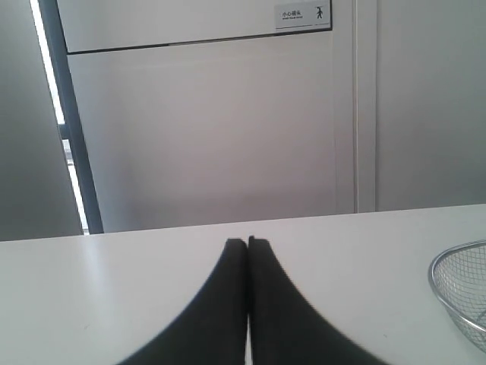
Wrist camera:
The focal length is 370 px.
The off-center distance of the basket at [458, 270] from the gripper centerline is 26 centimeters right.
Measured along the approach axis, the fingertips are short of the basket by 28 centimeters.
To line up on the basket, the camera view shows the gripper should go down.
